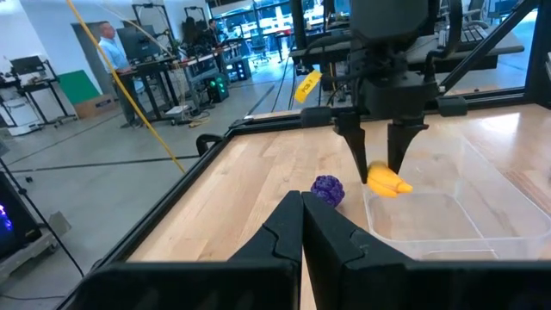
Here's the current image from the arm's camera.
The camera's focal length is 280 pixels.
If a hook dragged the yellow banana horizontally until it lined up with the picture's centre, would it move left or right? left
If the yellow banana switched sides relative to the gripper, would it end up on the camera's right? no
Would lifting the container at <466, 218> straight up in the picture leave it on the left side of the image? no
